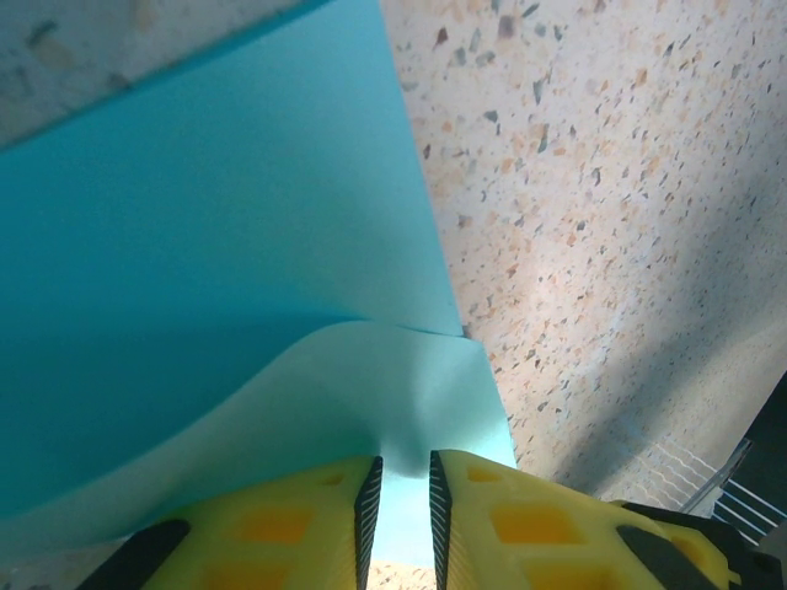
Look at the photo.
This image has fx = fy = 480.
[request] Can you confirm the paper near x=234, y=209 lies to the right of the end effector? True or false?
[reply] False
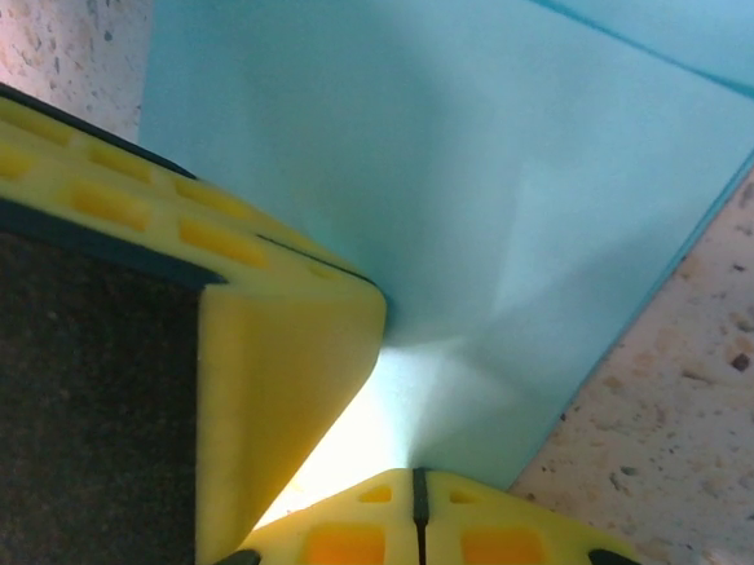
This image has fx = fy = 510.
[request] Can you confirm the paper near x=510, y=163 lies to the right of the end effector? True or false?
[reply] True
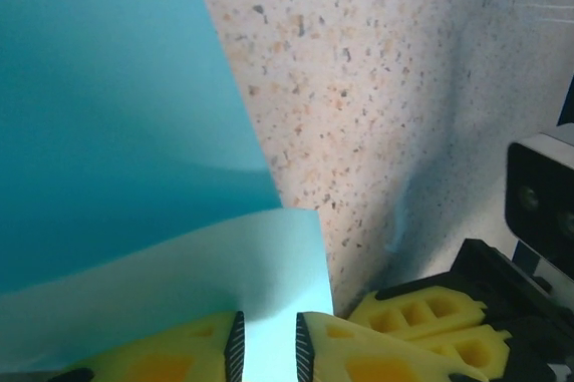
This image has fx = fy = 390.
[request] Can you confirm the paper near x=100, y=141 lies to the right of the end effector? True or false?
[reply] False
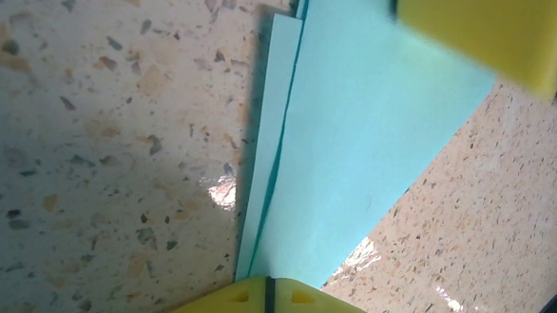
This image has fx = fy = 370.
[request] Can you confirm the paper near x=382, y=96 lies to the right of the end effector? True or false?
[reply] True
